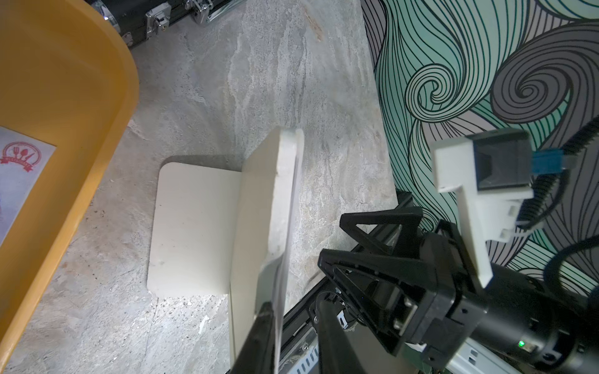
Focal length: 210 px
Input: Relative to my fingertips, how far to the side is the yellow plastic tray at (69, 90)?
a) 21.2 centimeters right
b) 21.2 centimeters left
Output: b) 21.2 centimeters left
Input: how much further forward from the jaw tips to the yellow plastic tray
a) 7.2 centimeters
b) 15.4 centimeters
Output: b) 15.4 centimeters
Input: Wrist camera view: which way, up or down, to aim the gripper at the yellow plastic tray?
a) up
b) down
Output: a) up
